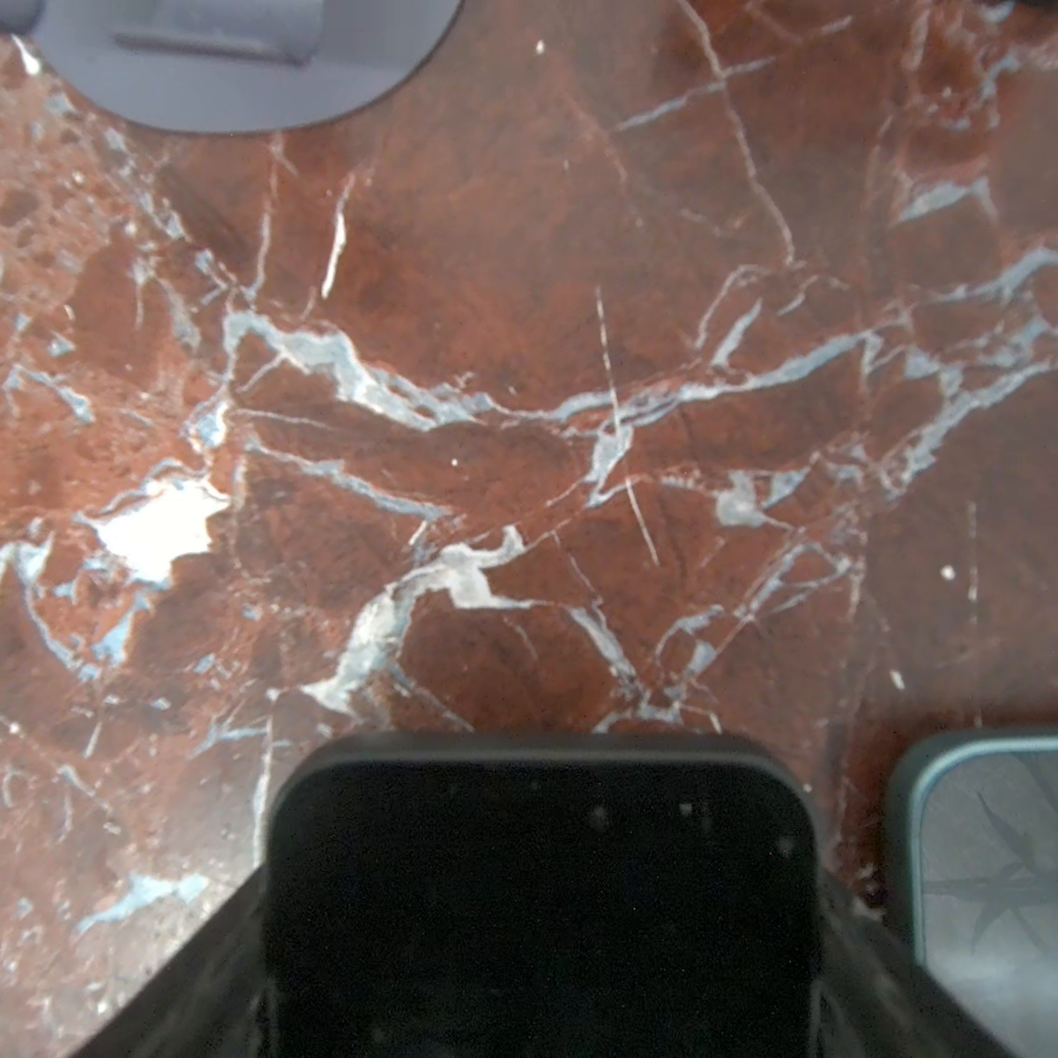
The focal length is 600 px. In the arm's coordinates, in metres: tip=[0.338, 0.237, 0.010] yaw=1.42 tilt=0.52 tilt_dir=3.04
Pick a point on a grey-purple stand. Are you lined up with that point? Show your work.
Grey-purple stand: at (175, 63)
Spot straight below the gripper: (526, 862)
Error right in the picture ≈ -0.059 m
Error up in the picture ≈ 0.127 m
Picture right, in the arm's axes = (cos(yaw), sin(yaw)) = (cos(1.42), sin(1.42)) = (0.150, 0.989)
Picture up, in the arm's axes = (-sin(yaw), cos(yaw)) = (-0.989, 0.150)
Move = error right * picture right + error up * picture up = -0.059 * (0.150, 0.989) + 0.127 * (-0.989, 0.150) = (-0.134, -0.039) m
New position = tip + move = (0.338, 0.237) + (-0.134, -0.039) = (0.204, 0.198) m
Distance to move = sqrt((-0.134)^2 + (-0.039)^2) = 0.140 m
Lined up (within 0.02 m)? 0.140 >= 0.02, so no
